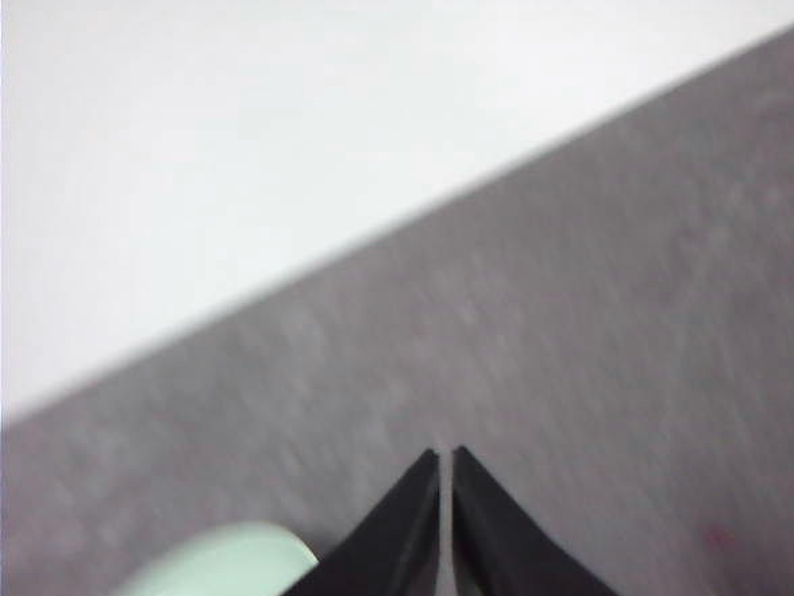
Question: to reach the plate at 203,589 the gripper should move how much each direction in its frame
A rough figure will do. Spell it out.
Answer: Five inches left / eight inches down / seven inches forward

